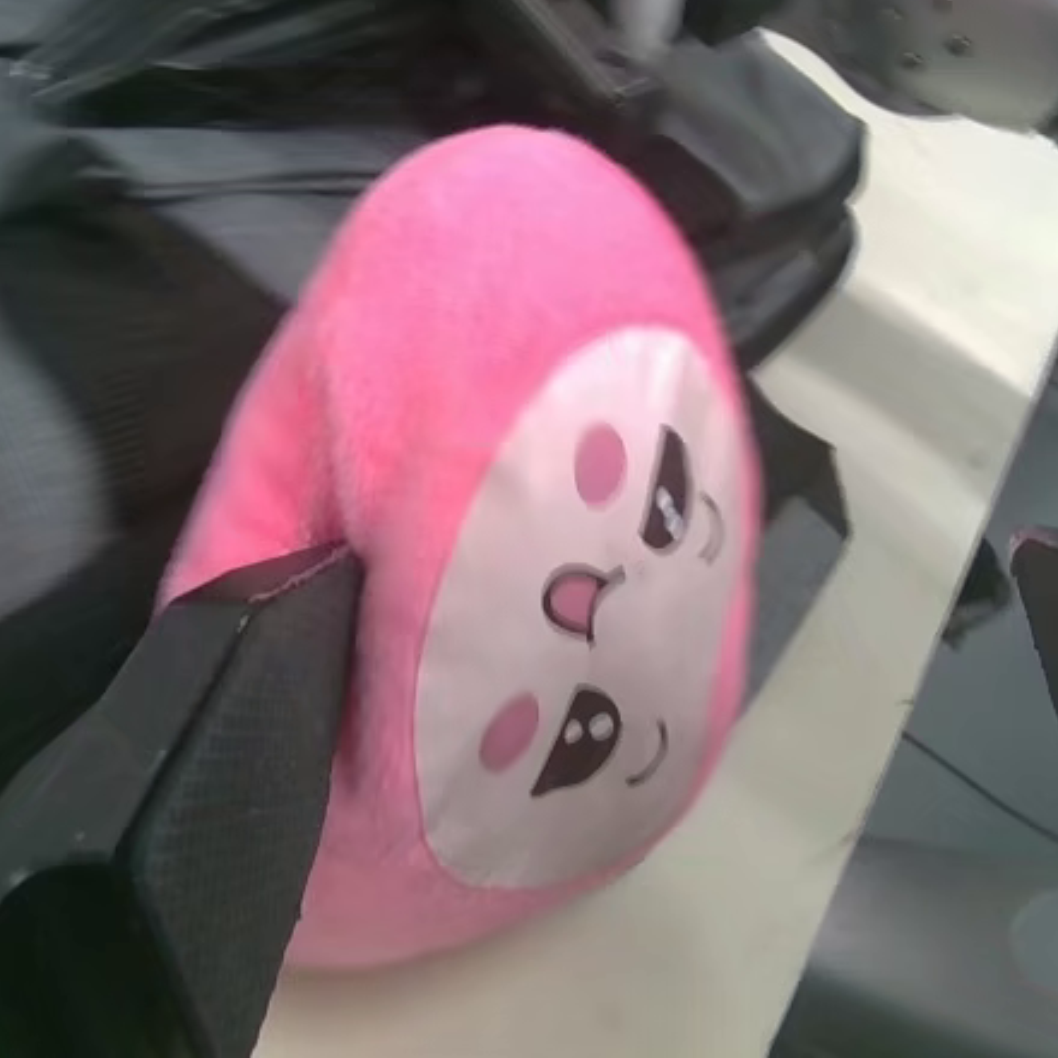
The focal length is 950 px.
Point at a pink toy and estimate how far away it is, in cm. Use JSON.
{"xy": [491, 402], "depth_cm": 9.7}
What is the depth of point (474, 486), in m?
0.091
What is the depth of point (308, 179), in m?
0.170
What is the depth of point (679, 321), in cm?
10.9
